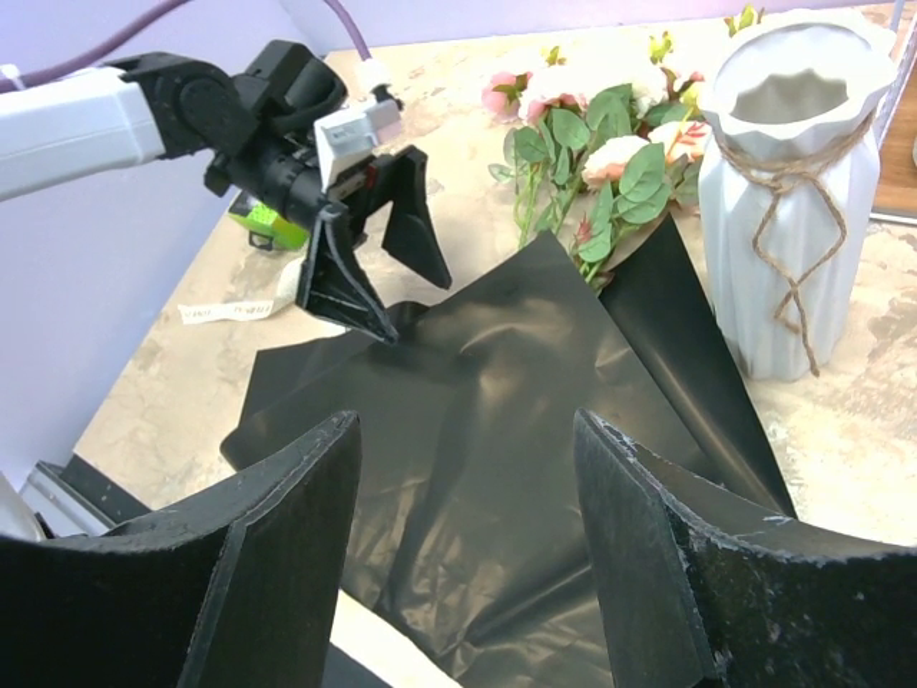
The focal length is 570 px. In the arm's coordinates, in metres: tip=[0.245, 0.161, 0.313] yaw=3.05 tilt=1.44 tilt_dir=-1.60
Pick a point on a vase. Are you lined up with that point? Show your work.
Vase: pixel (788, 179)
Spot straight below the gripper: (650, 586)
Offset right in the image ≈ 0.113 m
Offset up in the image ≈ 0.125 m
Image right, in the arm's axes = (cos(yaw), sin(yaw)) = (cos(3.05), sin(3.05)) = (-0.996, 0.091)
Image up, in the arm's axes = (-sin(yaw), cos(yaw)) = (-0.091, -0.996)
Move = offset right × image right + offset up × image up = 0.113 × (-0.996, 0.091) + 0.125 × (-0.091, -0.996) = (-0.124, -0.114) m
Goal = tip + move = (0.245, 0.161) + (-0.124, -0.114) = (0.121, 0.047) m
Distance to move = √((-0.124)² + (-0.114)²) = 0.168 m
Lined up (within 0.02 m)? 0.168 ≥ 0.02, so no
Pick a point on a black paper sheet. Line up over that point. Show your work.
Black paper sheet: pixel (466, 555)
Spot straight below the gripper: (650, 586)
Offset right in the image ≈ -0.135 m
Offset up in the image ≈ 0.031 m
Image right, in the arm's axes = (cos(yaw), sin(yaw)) = (cos(3.05), sin(3.05)) = (-0.996, 0.091)
Image up, in the arm's axes = (-sin(yaw), cos(yaw)) = (-0.091, -0.996)
Move = offset right × image right + offset up × image up = -0.135 × (-0.996, 0.091) + 0.031 × (-0.091, -0.996) = (0.132, -0.043) m
Goal = tip + move = (0.245, 0.161) + (0.132, -0.043) = (0.377, 0.118) m
Distance to move = √(0.132² + (-0.043)²) = 0.139 m
Lined up before moving (within 0.02 m)? 0.139 ≥ 0.02, so no
